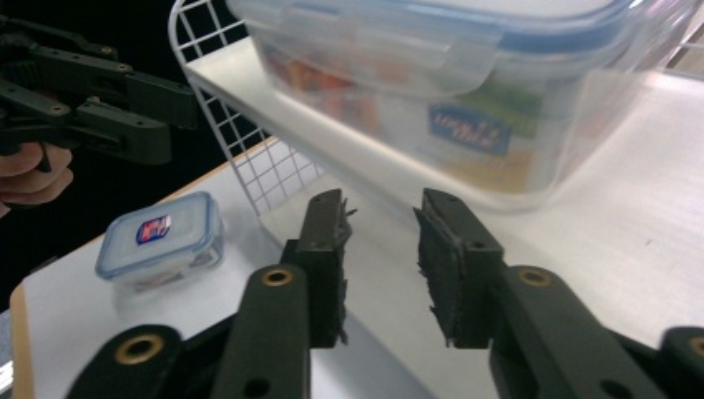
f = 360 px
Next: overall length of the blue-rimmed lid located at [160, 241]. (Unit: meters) 0.123 meters.
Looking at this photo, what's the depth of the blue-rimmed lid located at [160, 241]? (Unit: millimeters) 380 millimeters.
